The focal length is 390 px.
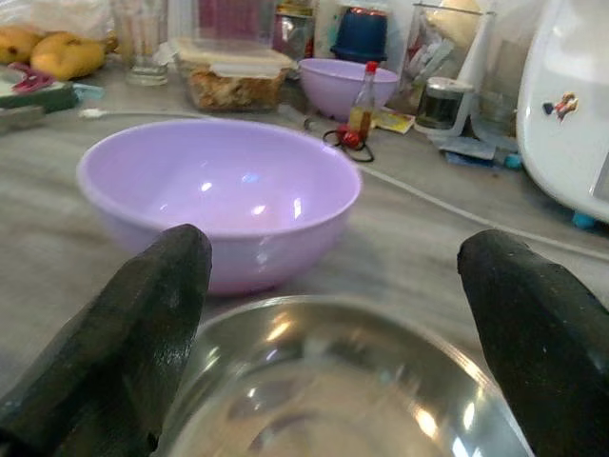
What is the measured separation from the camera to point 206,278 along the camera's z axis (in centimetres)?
10.0

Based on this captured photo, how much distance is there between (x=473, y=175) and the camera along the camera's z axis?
41.7cm

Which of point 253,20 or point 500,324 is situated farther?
point 253,20

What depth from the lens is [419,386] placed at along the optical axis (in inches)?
6.21

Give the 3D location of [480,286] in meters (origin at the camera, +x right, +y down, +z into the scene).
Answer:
(0.041, 0.015, 0.090)

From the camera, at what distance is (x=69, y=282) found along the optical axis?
0.692 feet

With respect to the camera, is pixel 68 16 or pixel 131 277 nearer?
pixel 131 277

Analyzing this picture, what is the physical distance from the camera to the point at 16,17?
0.487m

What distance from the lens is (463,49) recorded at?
1.790ft

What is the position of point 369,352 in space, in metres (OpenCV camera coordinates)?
(0.029, 0.058, 0.171)

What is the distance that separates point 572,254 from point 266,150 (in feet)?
0.811

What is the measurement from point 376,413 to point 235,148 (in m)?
0.192

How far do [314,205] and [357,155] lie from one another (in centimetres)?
19.1

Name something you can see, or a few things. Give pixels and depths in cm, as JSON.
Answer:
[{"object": "small shiny steel bowl", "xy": [333, 382], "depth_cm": 16.5}]

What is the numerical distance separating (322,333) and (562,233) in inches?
10.24

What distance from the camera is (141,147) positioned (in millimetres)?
238

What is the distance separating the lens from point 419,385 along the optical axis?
158mm

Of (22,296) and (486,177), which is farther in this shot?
(486,177)
